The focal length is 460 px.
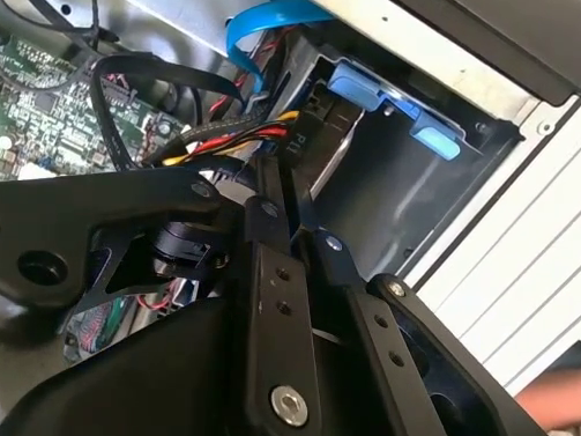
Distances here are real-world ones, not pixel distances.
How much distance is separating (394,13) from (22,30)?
0.792ft

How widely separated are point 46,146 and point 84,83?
0.052 m

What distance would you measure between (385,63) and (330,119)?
25 mm

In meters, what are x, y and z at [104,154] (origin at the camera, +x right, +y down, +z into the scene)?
(-0.122, -0.042, 0.291)

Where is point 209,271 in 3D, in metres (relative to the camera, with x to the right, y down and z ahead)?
(-0.020, 0.013, 0.113)

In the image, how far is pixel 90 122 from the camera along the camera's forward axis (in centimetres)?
28.1

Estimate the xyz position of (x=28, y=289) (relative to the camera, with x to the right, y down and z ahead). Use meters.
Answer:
(-0.038, 0.010, 0.063)

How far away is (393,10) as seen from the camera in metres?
0.122

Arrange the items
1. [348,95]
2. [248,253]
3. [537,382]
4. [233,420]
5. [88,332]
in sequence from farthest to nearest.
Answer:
1. [537,382]
2. [88,332]
3. [348,95]
4. [248,253]
5. [233,420]

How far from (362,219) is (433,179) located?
0.046 meters

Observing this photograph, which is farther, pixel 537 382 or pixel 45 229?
pixel 537 382

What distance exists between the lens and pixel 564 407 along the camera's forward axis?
579 millimetres

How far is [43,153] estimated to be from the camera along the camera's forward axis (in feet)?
0.946

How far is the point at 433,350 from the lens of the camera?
106mm

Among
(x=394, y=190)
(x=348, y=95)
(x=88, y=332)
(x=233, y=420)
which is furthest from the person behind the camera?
(x=88, y=332)

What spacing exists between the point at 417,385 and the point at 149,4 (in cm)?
17.2

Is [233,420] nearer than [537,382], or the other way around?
[233,420]

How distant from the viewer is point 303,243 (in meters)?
0.128

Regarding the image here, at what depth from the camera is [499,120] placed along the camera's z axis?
149 mm

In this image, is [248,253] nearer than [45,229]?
No

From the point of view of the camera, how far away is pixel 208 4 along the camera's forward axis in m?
0.183

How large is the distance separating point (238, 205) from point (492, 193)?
0.086 m

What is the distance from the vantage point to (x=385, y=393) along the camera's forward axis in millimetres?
77
